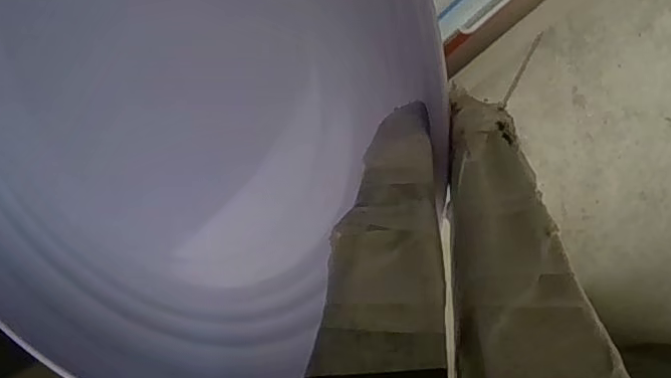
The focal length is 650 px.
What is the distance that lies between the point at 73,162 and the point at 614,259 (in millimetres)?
609

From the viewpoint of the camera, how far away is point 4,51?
0.722 ft

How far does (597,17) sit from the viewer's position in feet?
2.030

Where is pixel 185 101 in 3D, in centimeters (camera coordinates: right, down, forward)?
(-4.7, -2.8, 20.6)

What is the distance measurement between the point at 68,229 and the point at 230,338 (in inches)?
2.79

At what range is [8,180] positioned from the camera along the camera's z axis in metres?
0.226

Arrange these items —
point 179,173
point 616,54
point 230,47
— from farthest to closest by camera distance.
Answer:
point 616,54 > point 179,173 > point 230,47

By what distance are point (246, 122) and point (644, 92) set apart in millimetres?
543

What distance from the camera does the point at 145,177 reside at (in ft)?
0.719

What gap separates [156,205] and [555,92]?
1.781ft

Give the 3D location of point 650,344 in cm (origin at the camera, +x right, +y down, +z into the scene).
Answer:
(34.7, 17.2, 69.2)

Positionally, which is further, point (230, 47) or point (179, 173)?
point (179, 173)

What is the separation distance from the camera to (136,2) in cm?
20.2

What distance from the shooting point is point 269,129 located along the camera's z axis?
0.624ft

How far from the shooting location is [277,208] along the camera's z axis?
0.648ft

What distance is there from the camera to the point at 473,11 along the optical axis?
1.225ft

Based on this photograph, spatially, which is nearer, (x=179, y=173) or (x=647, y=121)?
(x=179, y=173)

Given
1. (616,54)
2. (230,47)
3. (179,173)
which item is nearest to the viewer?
(230,47)

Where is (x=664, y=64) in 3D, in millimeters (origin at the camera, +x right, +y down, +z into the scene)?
(320, -120, 598)

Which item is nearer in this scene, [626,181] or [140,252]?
[140,252]

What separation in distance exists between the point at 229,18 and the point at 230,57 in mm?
12

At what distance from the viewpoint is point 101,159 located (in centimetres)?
22.3

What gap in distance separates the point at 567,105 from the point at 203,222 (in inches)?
21.36
